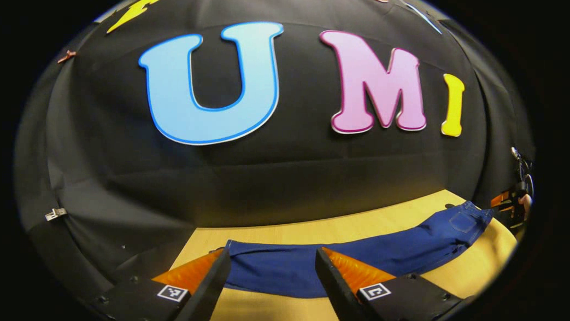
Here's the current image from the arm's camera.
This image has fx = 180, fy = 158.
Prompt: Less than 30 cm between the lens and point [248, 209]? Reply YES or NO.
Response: NO

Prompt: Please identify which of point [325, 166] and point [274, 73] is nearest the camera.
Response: point [274, 73]

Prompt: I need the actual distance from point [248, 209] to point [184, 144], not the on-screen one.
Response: approx. 26.2 cm

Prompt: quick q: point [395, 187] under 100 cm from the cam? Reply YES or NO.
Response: YES

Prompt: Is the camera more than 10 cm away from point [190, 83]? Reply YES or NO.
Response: YES

